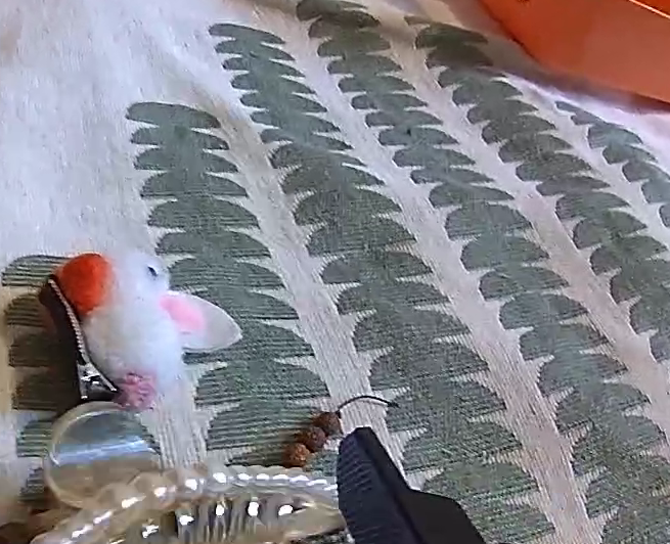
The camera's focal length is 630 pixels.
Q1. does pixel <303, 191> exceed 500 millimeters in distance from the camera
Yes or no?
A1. No.

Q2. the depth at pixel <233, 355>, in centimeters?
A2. Around 21.5 centimeters.

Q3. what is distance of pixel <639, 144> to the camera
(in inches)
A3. It's roughly 13.5 inches from the lens.

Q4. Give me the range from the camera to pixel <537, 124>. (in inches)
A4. About 13.2 inches.

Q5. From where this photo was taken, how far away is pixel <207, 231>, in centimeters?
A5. Roughly 24.9 centimeters from the viewpoint.

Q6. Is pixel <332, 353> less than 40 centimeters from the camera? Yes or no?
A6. Yes.

